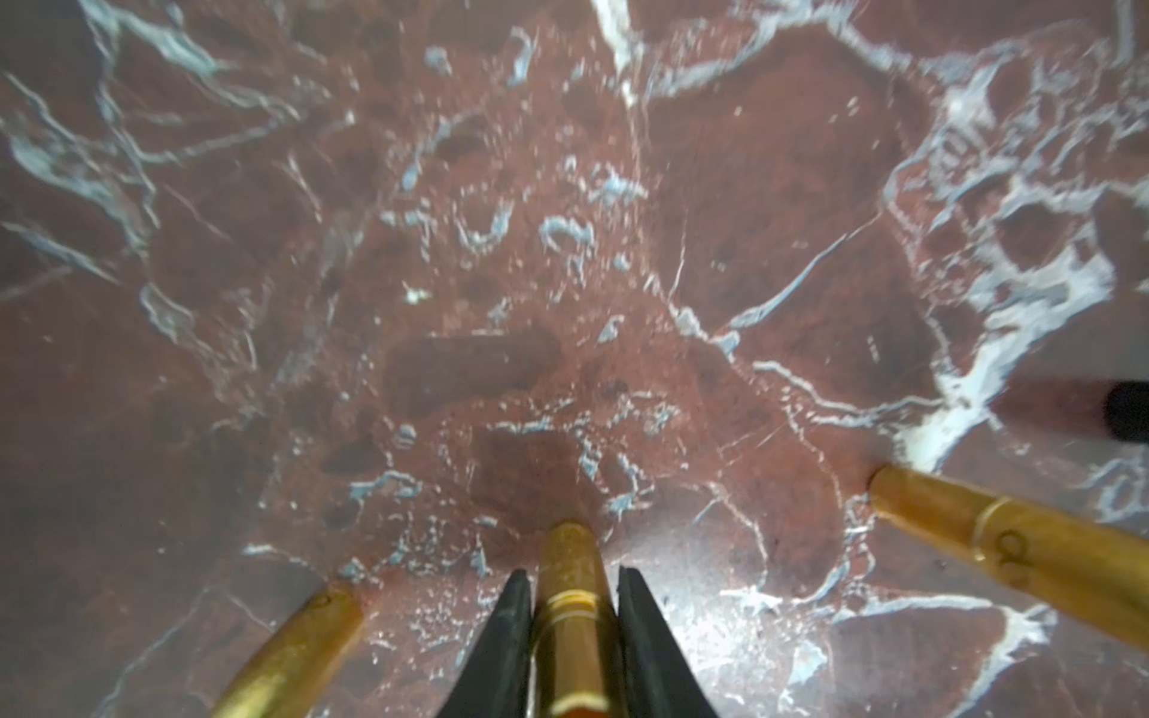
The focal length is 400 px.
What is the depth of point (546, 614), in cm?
8.6
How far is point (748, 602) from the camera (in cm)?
12.5
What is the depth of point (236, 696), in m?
0.09
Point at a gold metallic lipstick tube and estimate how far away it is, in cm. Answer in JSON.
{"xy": [975, 522], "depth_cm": 9.8}
